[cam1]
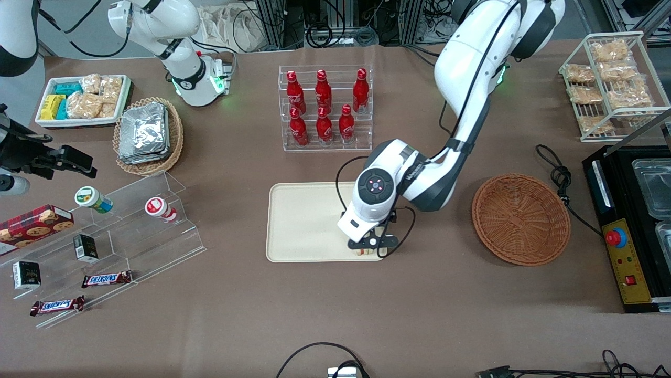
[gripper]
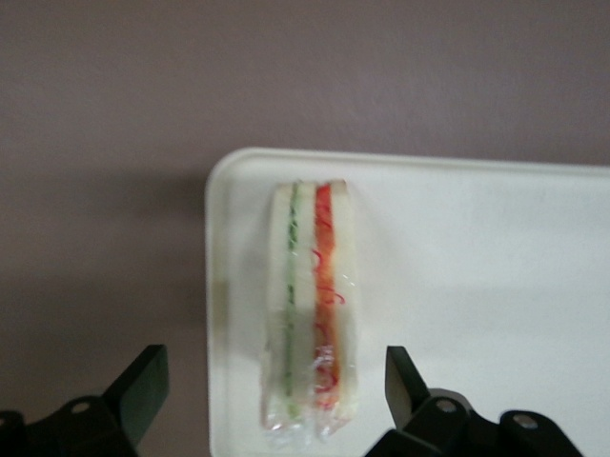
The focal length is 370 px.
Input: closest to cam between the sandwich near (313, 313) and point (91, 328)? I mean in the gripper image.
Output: The sandwich near (313, 313).
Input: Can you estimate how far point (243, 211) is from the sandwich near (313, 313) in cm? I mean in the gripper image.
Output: 9.4 centimeters.
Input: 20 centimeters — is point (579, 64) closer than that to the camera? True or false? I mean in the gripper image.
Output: False.
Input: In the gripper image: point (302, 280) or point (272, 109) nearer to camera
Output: Point (302, 280).
